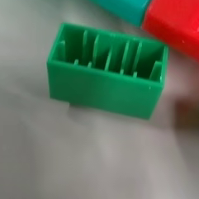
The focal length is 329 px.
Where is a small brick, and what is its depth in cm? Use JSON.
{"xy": [107, 70], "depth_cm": 9.2}
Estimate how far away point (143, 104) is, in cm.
9.4
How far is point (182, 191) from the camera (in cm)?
8.9
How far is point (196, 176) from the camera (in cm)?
9.1
